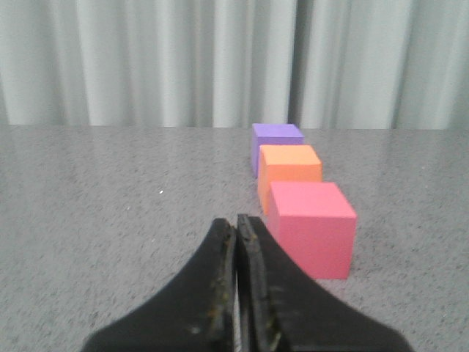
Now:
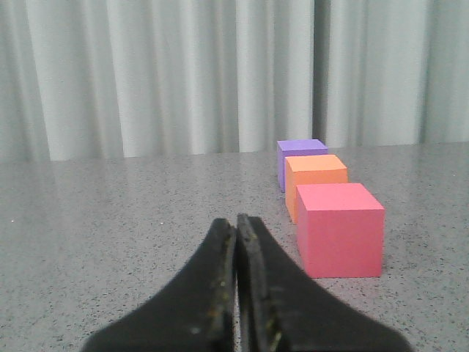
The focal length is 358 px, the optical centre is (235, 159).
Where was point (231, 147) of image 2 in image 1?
[204, 121]
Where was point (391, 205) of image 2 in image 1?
[361, 199]
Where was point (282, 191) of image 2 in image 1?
[254, 177]
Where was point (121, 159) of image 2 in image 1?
[86, 127]
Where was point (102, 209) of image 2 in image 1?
[64, 187]
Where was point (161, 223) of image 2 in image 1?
[128, 208]
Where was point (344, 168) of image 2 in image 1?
[319, 163]
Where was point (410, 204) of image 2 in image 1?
[379, 197]
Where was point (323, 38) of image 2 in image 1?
[307, 13]
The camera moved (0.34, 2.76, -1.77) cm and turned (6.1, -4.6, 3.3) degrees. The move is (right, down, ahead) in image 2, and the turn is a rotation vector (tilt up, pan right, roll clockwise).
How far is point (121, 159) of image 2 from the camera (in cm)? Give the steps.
Same point in image 1: (86, 127)
Lens distortion: small
Corrected for the turn = (86, 127) rotated by (-6.1, 4.6, -3.3) degrees = (119, 173)
Shift in y = 173 - 159 = 14 px
Pixels from centre = 173 - 159 = 14 px
Depth = (focal length × move down - pixels from centre × move ahead) / shift = (358 × 2.76 - 14 × (-1.77)) / 14 = (988.08 - (-24.78)) / 14 = 1012.86 / 14 = 72.3 cm
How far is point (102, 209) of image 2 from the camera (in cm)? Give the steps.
Same point in image 1: (64, 187)
Lens distortion: small
Corrected for the turn = (64, 187) rotated by (-6.1, 4.6, -3.3) degrees = (99, 233)
Shift in y = 233 - 209 = 24 px
Pixels from centre = 233 - 159 = 74 px
Depth = (focal length × move down - pixels from centre × move ahead) / shift = (358 × 2.76 - 74 × (-1.77)) / 24 = (988.08 - (-130.98)) / 24 = 1119.06 / 24 = 46.6 cm
